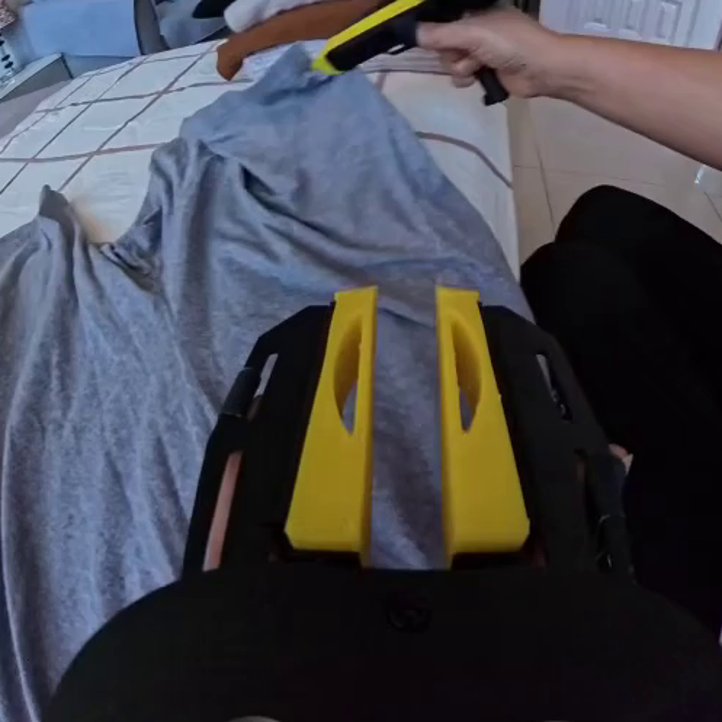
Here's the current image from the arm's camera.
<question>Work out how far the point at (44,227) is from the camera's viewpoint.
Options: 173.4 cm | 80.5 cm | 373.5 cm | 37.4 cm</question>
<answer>37.4 cm</answer>
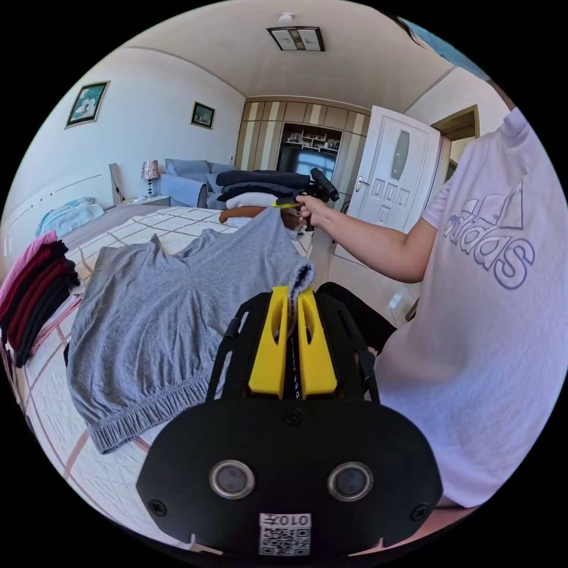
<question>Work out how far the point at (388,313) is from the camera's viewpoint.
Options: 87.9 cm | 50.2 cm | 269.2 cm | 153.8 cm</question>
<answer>153.8 cm</answer>
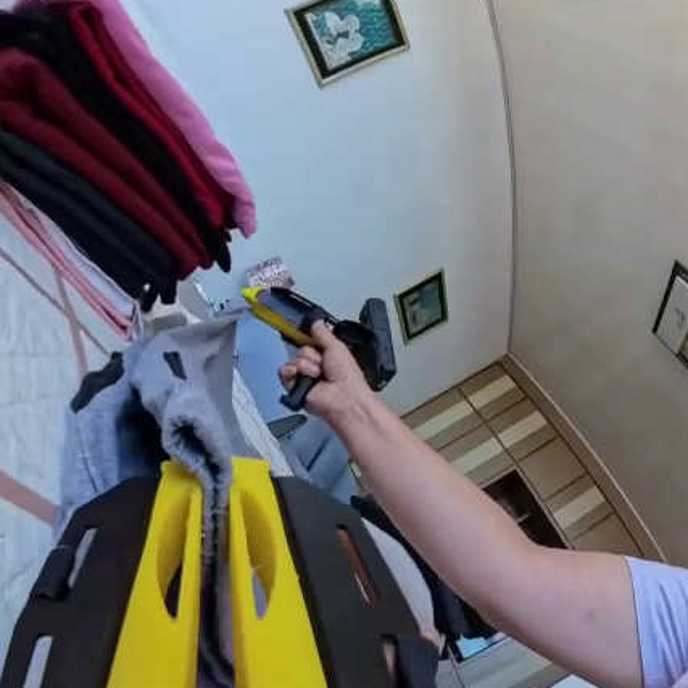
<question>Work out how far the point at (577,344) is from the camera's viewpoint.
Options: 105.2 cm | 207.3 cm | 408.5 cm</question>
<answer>408.5 cm</answer>
